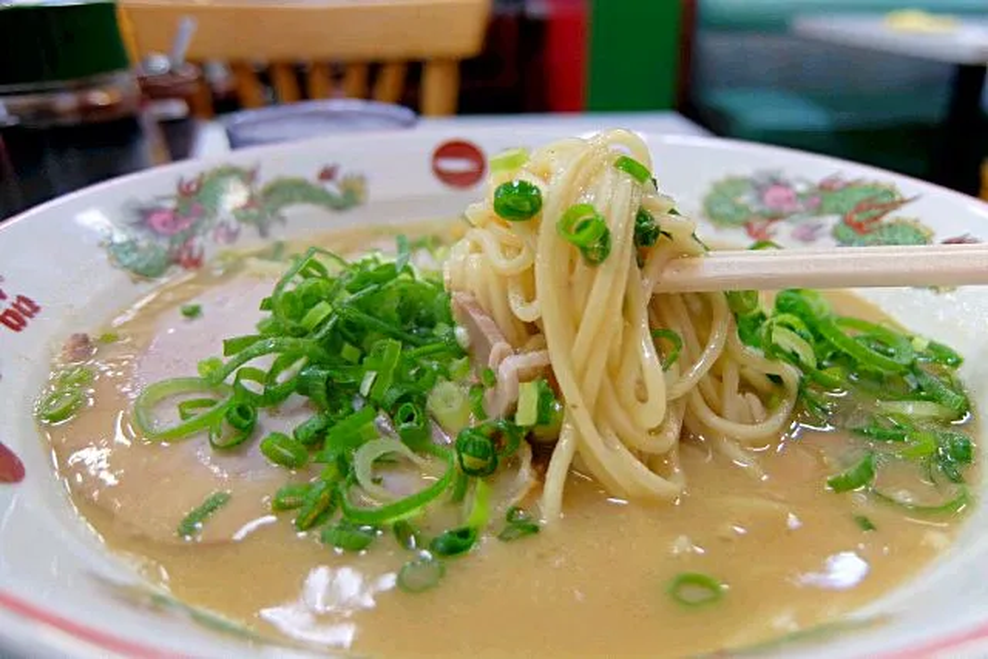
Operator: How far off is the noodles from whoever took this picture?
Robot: 27.7 cm.
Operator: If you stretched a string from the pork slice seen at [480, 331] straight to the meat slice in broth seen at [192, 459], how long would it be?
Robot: 7.4 cm.
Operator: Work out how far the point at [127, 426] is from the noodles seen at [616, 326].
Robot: 12.1 cm.
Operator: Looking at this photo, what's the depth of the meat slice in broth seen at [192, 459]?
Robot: 28.1 cm.
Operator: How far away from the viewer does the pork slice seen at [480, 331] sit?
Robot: 29.0 cm.
